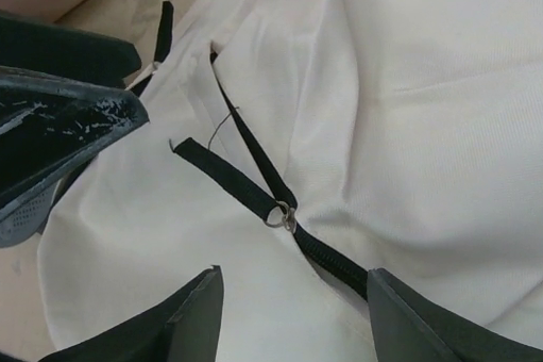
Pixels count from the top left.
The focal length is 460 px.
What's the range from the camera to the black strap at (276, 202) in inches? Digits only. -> 8.5
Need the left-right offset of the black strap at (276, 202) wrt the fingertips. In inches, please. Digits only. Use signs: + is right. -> -0.4
